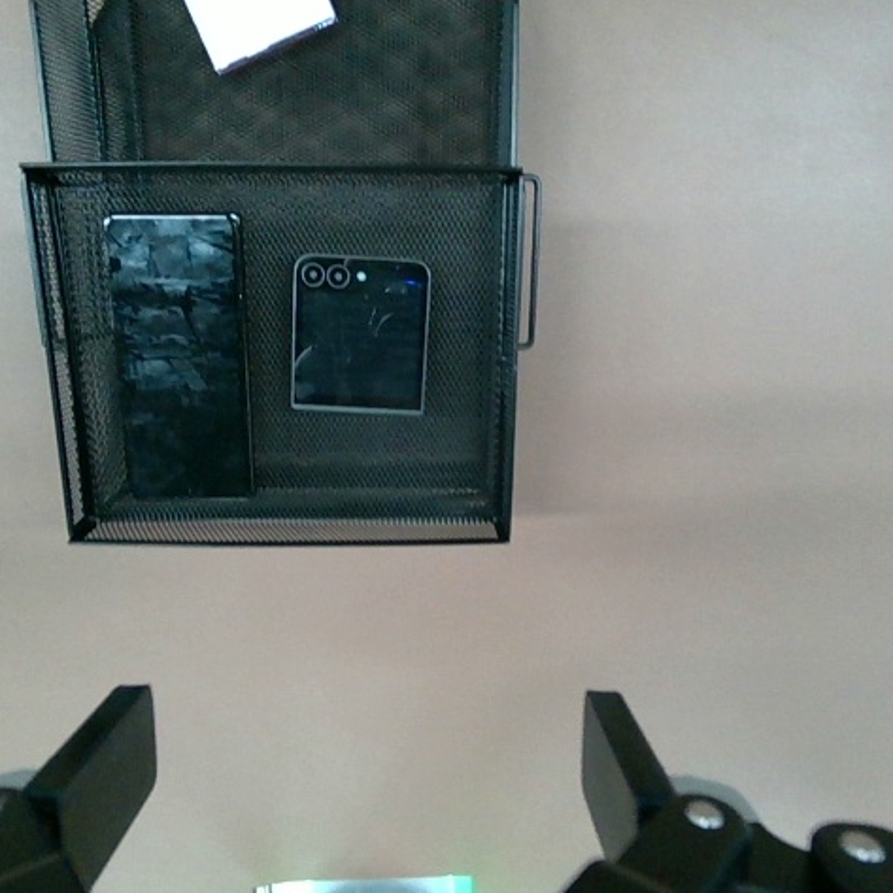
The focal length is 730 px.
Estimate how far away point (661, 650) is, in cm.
58.9
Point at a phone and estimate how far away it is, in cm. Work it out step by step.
Location: (363, 308)
Endpoints: (355, 412), (364, 260)
Size in pixels = sqrt((364 - 355)^2 + (412 - 260)^2) = 152 px
Real size ≈ 8.1 cm
Depth = focal length * real size / size in pixels = 730 * 8.1 / 152 = 38.9 cm
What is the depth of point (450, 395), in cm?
43.1
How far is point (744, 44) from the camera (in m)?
0.480
